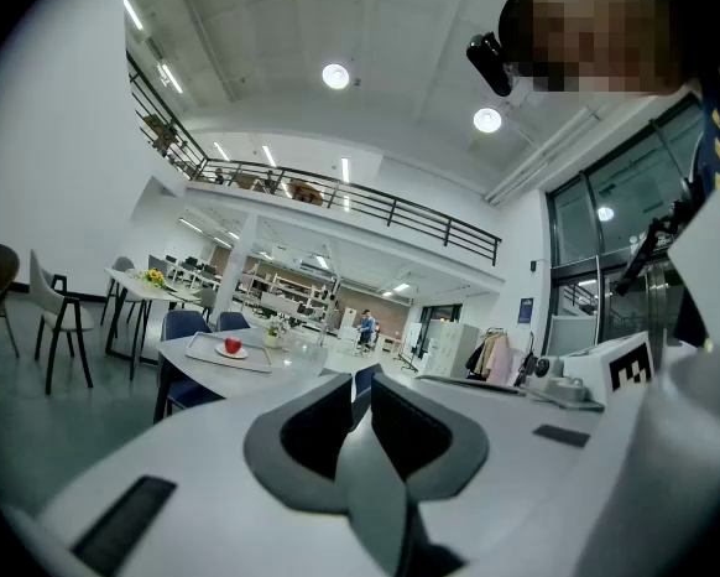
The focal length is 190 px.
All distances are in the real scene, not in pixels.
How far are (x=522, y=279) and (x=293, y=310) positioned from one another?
14.516ft

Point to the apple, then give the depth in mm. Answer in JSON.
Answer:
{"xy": [231, 347], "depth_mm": 745}

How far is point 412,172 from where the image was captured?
13.463 ft

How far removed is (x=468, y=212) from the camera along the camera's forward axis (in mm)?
4010

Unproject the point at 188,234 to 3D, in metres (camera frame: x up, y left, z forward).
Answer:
(2.040, 6.573, 5.521)

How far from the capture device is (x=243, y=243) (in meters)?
3.31

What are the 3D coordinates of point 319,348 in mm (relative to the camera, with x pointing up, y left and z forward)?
(-510, 340, 1526)

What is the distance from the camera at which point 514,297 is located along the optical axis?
306.9 centimetres

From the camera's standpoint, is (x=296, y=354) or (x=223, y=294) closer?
(x=296, y=354)

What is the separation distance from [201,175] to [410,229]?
18.138ft

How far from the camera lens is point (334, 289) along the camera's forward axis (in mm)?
3334

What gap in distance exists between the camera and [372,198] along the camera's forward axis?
3752 mm

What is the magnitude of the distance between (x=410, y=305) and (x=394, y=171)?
15.385 feet

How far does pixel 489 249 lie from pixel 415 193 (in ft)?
7.19

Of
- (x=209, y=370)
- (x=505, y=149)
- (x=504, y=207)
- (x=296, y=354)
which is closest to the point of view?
(x=209, y=370)

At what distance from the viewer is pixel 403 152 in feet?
12.56

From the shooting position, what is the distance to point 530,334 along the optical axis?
7.817ft

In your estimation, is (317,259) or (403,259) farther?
(317,259)
